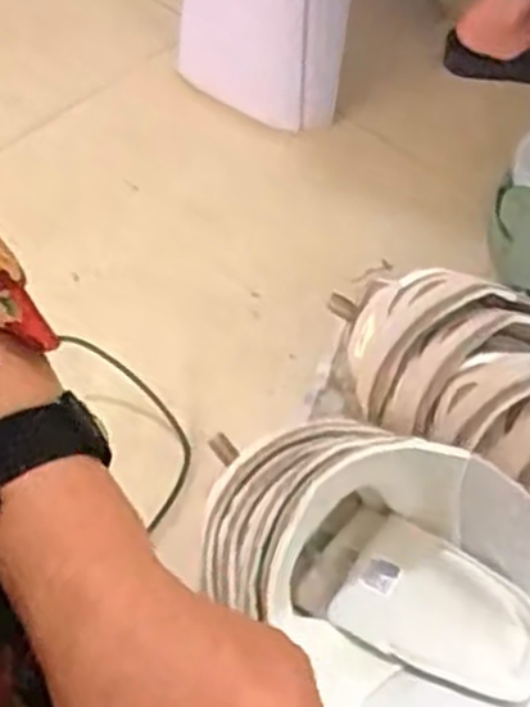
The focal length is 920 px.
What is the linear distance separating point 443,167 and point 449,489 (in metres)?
0.465

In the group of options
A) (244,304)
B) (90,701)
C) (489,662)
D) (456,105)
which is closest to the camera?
(90,701)

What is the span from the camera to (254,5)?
36.97 inches

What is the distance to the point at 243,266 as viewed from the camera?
925 millimetres

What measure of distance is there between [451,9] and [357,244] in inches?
14.54

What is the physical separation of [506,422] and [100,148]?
0.567m

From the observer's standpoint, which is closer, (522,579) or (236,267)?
(522,579)

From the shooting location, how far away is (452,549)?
664mm

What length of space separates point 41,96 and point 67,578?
2.883 feet

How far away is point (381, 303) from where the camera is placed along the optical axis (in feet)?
2.548

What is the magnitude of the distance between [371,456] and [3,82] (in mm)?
713

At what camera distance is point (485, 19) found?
102.4cm

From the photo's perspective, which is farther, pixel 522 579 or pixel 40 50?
pixel 40 50

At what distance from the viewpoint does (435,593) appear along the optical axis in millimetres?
662

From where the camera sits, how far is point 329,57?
0.987m

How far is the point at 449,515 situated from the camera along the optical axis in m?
0.653

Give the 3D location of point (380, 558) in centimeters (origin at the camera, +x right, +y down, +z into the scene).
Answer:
(8.3, 14.5, 68.8)

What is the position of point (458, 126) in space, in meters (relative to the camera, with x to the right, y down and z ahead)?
(0.224, -0.262, 1.038)

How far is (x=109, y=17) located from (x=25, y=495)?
2.955 feet

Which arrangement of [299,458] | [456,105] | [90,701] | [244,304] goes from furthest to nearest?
[456,105] → [244,304] → [299,458] → [90,701]

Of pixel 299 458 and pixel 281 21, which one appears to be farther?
pixel 281 21

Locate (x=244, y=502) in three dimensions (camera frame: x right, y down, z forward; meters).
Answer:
(-0.014, 0.104, 0.681)

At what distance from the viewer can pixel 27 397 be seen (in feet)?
1.108
